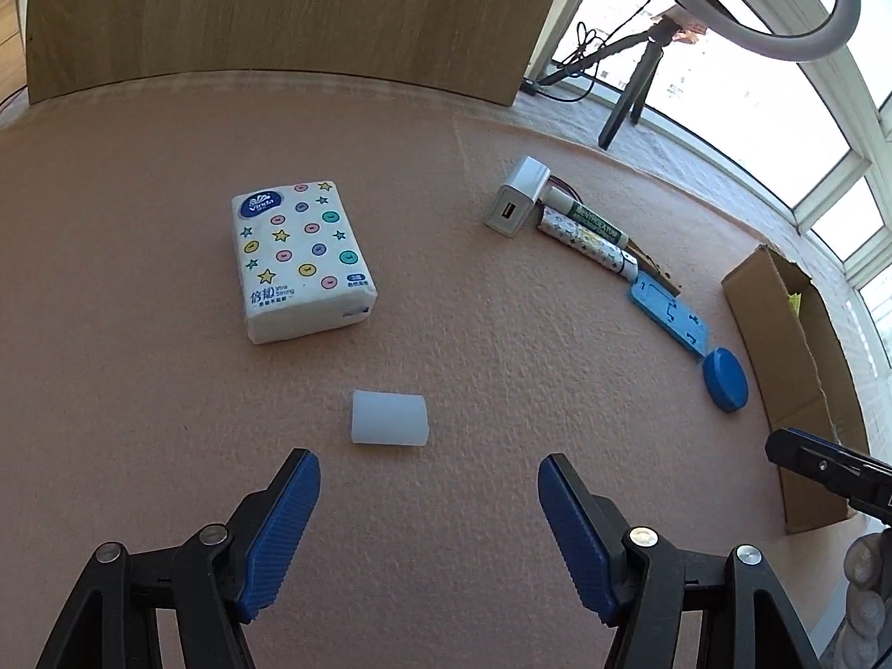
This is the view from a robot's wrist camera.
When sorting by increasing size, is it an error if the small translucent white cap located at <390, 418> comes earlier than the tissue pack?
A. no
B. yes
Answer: A. no
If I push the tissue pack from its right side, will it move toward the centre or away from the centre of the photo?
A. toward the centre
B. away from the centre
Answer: B. away from the centre
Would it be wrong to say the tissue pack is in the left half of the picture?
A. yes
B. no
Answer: B. no
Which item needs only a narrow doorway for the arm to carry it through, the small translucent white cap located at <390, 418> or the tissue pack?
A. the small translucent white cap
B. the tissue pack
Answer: A. the small translucent white cap
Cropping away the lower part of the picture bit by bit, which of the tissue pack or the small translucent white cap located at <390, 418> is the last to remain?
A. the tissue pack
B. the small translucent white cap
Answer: A. the tissue pack
